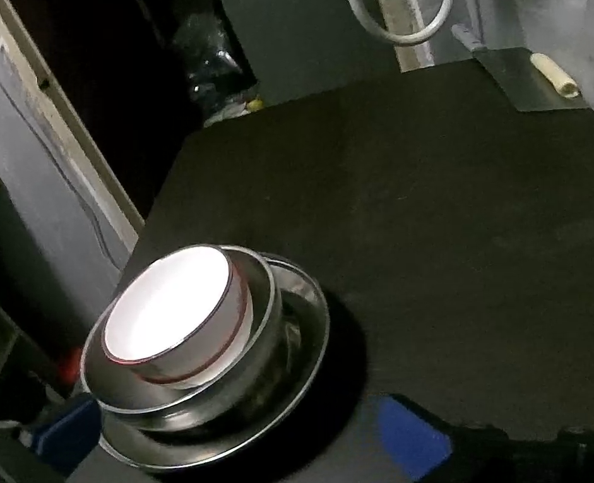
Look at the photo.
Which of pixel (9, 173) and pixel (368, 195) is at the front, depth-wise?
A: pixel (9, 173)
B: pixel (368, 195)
B
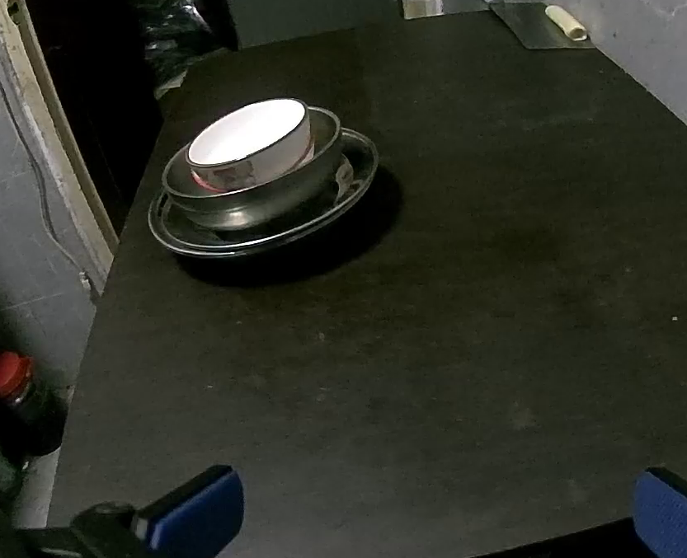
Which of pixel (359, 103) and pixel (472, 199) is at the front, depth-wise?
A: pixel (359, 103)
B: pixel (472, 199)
B
